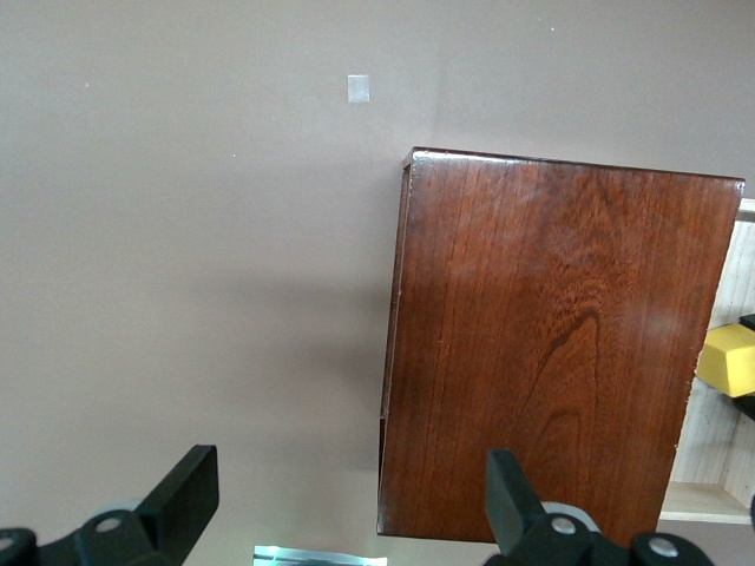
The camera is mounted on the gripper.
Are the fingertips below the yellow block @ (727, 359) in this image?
yes
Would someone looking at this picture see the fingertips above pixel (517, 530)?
yes
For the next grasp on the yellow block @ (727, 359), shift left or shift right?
right
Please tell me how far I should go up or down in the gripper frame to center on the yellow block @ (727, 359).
1.1 in down
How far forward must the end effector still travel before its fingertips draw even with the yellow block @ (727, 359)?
10.2 in
